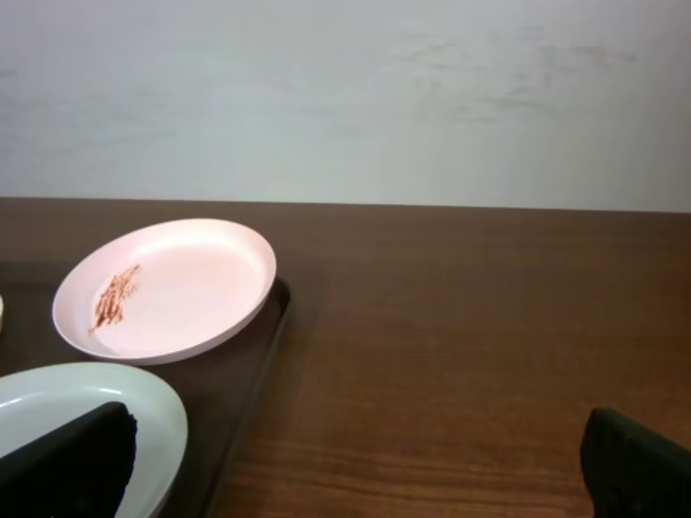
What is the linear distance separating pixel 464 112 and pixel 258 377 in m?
0.39

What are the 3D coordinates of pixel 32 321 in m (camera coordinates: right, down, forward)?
(-0.275, 0.055, 0.414)

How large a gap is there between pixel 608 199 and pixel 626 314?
0.24 metres

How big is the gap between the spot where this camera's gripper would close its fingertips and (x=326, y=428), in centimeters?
22.4

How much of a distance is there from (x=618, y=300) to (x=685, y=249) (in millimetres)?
151

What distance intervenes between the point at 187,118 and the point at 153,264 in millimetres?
234

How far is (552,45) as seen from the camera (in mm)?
507

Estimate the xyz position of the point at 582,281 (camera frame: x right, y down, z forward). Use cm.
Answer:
(23.1, 2.2, 44.8)

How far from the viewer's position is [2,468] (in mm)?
67

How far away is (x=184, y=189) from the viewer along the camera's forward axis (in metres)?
0.65

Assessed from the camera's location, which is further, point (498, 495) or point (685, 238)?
point (685, 238)

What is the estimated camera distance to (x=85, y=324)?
39.2 cm

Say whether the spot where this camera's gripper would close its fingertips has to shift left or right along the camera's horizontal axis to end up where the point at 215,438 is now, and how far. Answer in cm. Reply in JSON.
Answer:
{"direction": "left", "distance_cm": 8.5}

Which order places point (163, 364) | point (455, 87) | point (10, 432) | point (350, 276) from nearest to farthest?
point (10, 432), point (163, 364), point (350, 276), point (455, 87)

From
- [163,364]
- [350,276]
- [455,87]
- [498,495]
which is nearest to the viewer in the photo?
[498,495]

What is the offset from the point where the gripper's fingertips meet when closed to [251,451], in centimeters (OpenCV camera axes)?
(-6.0, 8.5, 19.6)

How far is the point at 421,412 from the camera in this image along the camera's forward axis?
0.31 m

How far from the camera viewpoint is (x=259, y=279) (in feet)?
1.41

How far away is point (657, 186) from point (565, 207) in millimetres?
110

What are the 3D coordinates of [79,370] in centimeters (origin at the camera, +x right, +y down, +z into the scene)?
(-18.4, 7.8, 32.7)

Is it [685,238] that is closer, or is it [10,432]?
[10,432]

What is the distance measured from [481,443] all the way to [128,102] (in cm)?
57.2

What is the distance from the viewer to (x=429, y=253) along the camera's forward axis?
1.662 feet

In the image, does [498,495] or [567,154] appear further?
[567,154]

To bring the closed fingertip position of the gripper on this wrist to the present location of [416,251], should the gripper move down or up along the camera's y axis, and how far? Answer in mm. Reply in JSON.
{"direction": "up", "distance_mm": 43}

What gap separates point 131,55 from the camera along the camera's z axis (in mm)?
571

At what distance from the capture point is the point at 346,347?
1.232 feet
